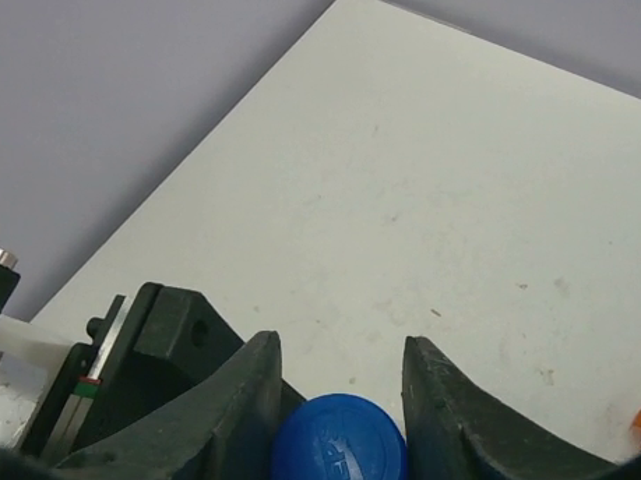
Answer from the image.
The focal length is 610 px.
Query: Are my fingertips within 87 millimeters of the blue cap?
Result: yes
